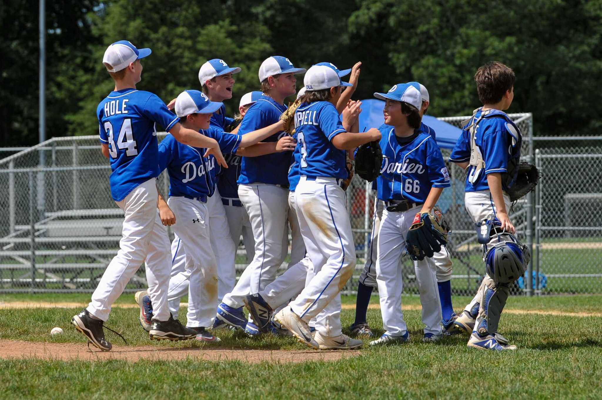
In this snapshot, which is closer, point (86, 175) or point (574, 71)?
point (86, 175)

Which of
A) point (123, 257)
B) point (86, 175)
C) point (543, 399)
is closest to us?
point (543, 399)

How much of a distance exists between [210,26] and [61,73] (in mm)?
7969

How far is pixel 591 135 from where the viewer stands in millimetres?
53719

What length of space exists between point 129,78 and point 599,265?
1673 centimetres

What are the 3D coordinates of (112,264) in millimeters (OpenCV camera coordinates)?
(-1362, 464, 10727)

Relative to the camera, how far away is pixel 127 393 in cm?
794

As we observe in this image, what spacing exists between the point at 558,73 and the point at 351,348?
4132 cm

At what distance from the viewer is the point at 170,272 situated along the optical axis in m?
12.7

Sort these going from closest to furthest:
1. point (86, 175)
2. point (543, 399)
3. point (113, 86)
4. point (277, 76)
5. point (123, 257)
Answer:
point (543, 399) → point (123, 257) → point (277, 76) → point (86, 175) → point (113, 86)

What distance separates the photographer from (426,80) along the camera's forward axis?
52.7 metres

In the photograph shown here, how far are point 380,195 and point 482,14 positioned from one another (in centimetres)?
4253

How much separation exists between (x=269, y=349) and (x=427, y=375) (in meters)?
2.46

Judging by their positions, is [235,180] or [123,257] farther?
[235,180]

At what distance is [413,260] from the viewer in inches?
455

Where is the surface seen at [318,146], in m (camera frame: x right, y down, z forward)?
(0.13, -0.39, 10.83)

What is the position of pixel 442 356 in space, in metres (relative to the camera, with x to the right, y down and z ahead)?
(0.95, 1.05, 10.05)

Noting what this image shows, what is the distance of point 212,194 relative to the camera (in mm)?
12773

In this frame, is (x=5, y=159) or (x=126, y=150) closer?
(x=126, y=150)

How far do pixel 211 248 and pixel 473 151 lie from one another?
2.30m

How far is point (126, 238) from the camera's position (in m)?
10.7

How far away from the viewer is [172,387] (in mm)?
8227

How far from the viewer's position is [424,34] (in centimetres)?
5619
